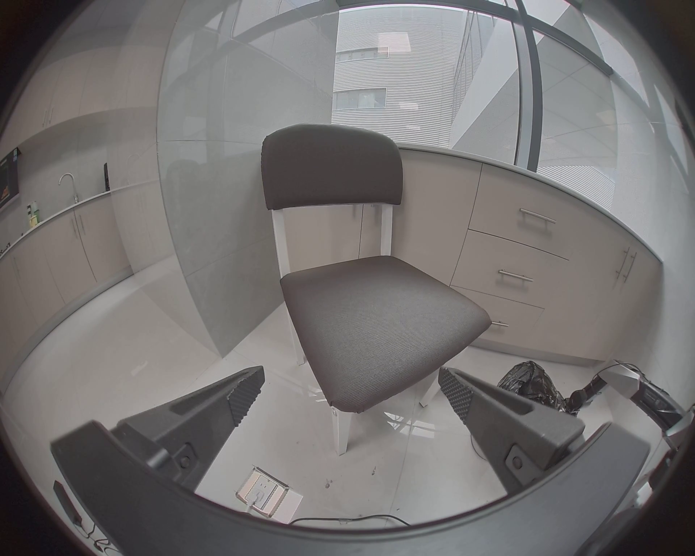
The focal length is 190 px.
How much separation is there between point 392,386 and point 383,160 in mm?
521

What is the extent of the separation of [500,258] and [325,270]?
1.997 ft

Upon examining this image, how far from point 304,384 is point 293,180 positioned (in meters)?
0.667

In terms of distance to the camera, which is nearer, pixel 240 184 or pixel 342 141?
pixel 342 141

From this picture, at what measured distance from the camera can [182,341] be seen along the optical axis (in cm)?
71.4

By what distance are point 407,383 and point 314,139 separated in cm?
49.7

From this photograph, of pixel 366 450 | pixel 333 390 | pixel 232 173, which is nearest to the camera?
pixel 333 390

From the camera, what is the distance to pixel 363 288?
15.99 inches

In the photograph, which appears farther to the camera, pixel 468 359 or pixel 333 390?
pixel 468 359

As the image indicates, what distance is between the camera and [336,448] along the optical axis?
0.411m

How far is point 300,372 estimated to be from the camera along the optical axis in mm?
681

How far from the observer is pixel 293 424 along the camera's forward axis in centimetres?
50.0

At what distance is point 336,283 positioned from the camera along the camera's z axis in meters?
0.421

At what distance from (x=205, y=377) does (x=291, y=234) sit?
0.714m

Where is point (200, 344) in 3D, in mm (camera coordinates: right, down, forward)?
(-696, 313, 718)

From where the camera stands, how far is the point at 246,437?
43.1 cm

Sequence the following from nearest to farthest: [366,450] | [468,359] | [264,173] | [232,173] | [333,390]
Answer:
[333,390] → [264,173] → [366,450] → [232,173] → [468,359]

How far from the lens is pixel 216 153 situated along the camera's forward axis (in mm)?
447

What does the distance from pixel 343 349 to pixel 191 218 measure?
0.574 m

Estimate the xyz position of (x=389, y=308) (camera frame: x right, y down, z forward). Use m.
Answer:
(0.079, 0.056, 0.347)

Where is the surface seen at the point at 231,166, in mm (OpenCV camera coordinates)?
(-397, -384, 518)

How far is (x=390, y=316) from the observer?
0.328 metres

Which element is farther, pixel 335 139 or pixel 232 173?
pixel 232 173
